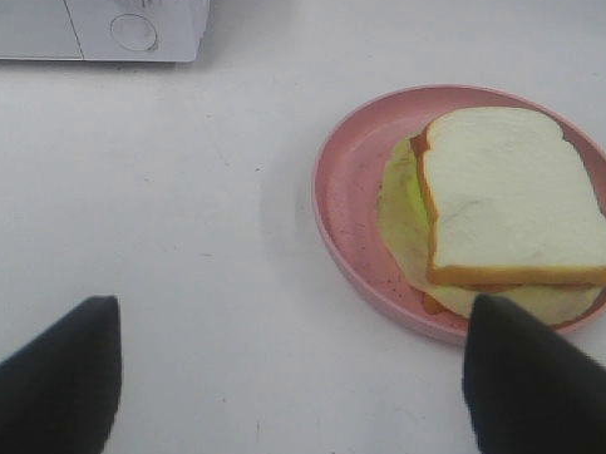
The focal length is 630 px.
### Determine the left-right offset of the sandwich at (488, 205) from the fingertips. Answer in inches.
right 4.8 in

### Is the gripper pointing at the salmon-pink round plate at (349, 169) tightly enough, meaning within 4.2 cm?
no

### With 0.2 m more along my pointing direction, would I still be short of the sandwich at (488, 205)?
yes

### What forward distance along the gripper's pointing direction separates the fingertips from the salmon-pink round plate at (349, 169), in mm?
approx. 327 mm

